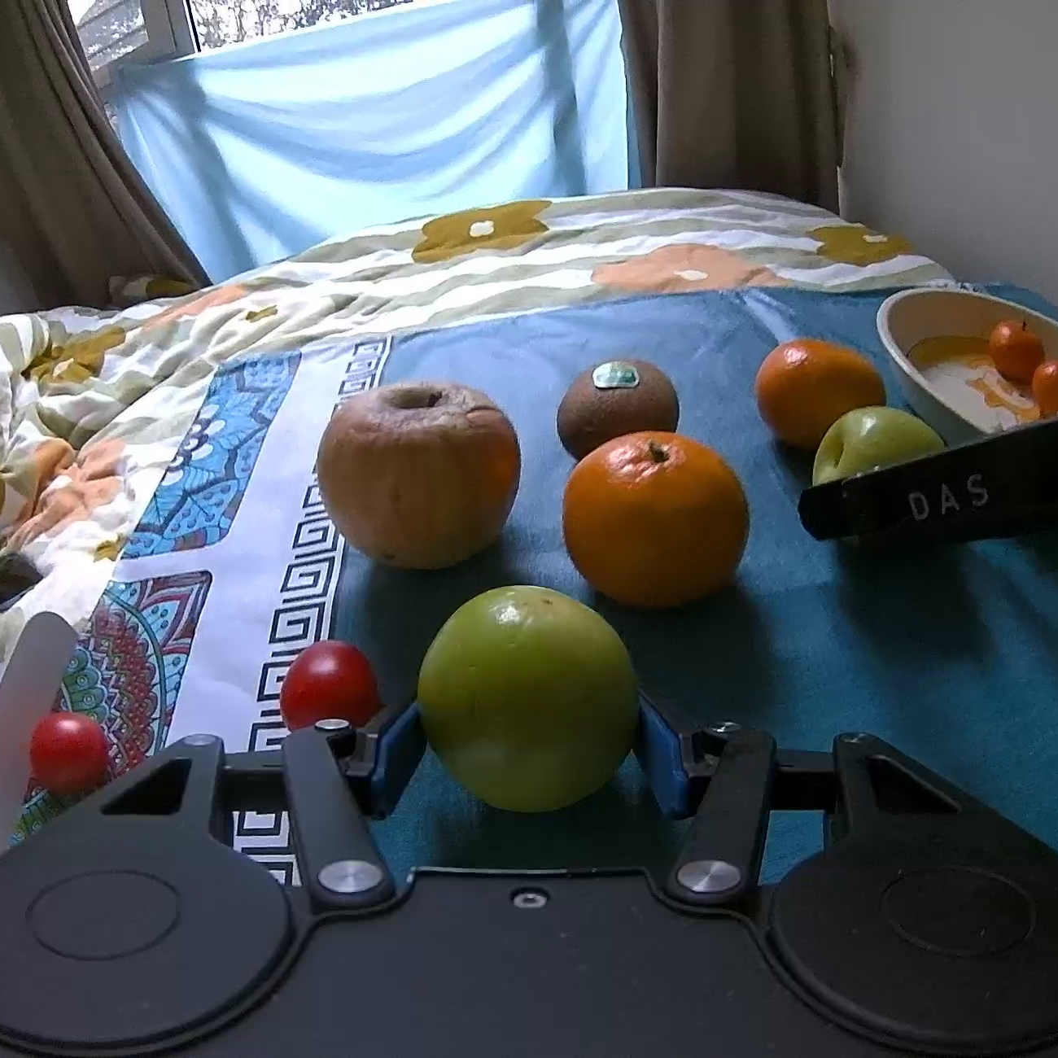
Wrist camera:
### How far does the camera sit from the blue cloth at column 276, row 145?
1216 mm.

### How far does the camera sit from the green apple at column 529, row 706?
122 mm.

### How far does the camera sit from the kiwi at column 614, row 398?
236 mm.

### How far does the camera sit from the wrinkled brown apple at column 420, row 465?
192 mm.

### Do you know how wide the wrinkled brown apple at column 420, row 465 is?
71 mm.

